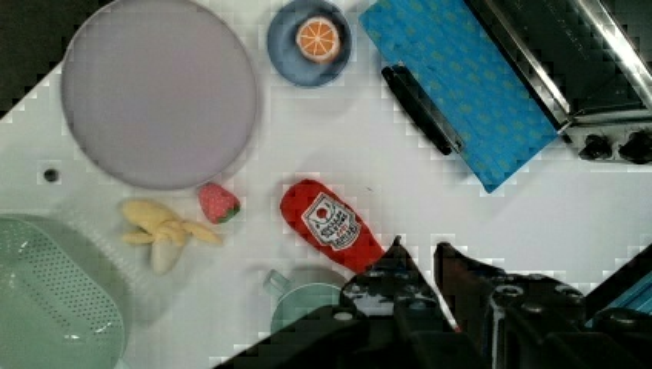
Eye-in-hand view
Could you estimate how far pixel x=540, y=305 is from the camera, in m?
0.118 m
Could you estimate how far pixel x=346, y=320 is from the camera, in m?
0.105 m
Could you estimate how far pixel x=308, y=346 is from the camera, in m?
0.093 m
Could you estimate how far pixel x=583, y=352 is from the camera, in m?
0.086 m
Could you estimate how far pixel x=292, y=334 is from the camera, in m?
0.101 m
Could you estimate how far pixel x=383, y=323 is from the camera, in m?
0.113 m
